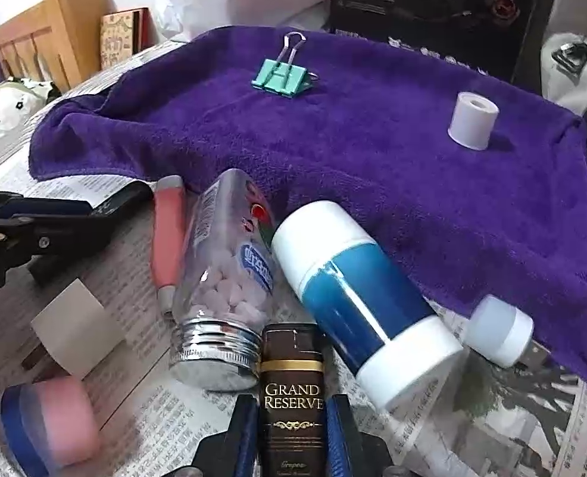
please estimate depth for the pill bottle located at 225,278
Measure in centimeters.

12.0

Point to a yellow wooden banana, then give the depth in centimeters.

not in the image

